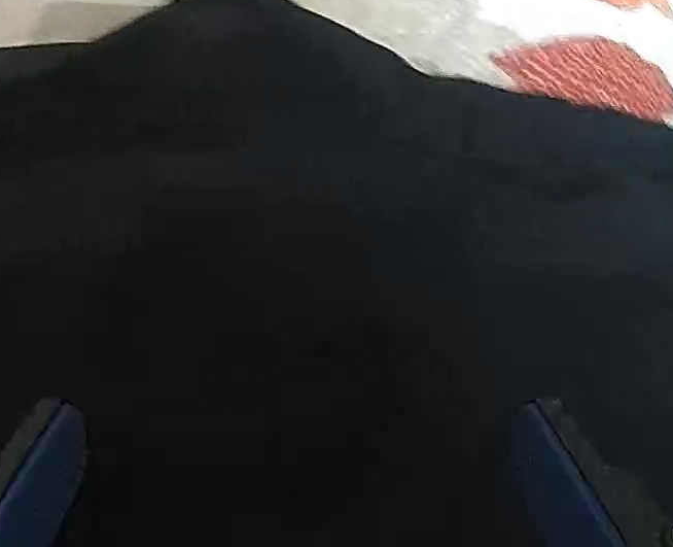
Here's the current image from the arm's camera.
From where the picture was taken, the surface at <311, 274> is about 6.0 in away.
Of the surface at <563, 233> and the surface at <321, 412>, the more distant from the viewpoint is the surface at <563, 233>.
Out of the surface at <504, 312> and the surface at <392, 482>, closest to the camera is the surface at <392, 482>.
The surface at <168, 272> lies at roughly 5.6 in from the camera.
